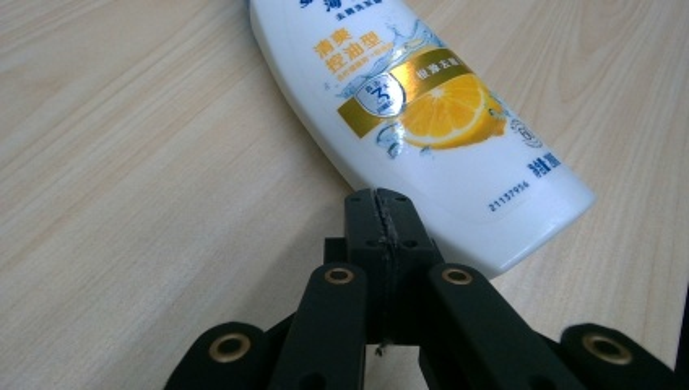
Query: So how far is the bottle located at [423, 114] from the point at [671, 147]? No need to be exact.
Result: 5 inches.
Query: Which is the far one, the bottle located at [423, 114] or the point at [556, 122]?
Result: The point at [556, 122].
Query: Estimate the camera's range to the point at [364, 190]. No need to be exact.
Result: 4 inches.
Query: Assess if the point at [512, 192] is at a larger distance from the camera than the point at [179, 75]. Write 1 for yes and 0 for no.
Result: 0
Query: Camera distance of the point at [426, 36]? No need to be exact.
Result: 5 inches.
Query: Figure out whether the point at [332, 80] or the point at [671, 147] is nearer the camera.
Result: The point at [332, 80].
